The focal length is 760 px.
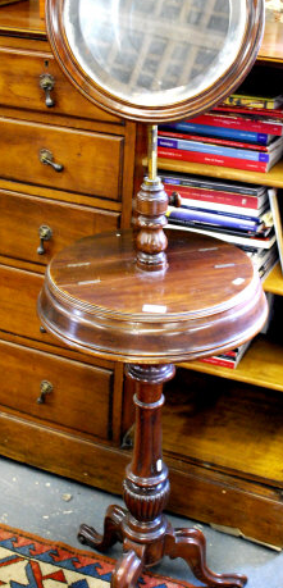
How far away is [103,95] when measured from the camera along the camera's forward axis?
1.52m

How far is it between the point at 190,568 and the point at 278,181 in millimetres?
1102

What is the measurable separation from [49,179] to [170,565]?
1.16m

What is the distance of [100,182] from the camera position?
2066 mm

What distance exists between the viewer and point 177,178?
2.10 meters

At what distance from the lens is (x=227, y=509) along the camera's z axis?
89.2 inches

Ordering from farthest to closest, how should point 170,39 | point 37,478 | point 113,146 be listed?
point 37,478
point 113,146
point 170,39

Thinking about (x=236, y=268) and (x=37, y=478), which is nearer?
(x=236, y=268)

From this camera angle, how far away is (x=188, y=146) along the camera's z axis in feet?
6.76

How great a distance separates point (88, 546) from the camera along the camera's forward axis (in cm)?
222

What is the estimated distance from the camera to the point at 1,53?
2.06 meters

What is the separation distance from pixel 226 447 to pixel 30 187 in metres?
0.99

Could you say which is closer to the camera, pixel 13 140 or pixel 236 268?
pixel 236 268

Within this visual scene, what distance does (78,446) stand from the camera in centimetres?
241

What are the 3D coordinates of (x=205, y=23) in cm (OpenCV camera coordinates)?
(12, -52, 145)

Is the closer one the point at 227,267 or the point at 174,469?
the point at 227,267

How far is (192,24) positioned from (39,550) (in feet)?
4.95

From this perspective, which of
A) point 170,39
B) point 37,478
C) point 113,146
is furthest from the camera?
point 37,478

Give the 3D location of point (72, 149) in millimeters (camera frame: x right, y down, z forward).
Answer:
(-188, -394, 2065)

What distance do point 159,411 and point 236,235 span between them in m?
0.55

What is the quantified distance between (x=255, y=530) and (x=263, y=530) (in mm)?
25

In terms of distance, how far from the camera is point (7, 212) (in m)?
2.24

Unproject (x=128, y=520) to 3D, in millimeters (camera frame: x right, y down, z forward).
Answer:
(-34, 597, 2001)
